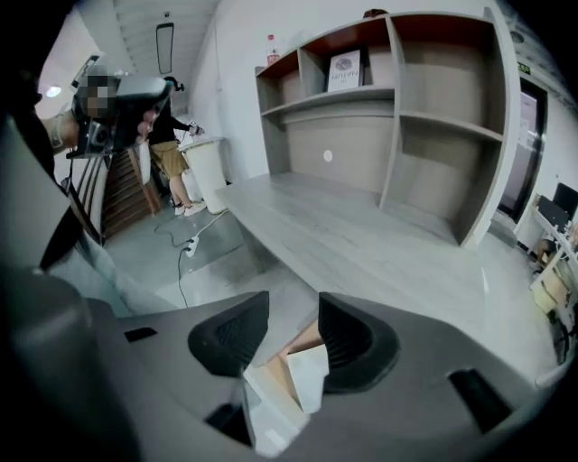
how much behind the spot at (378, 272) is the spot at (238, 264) 30.0 in
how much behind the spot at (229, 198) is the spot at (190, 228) 24.2 in
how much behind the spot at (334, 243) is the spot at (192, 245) 25.0 in
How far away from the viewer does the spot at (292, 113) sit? 22.2 in
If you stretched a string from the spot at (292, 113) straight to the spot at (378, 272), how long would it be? 29.9 in
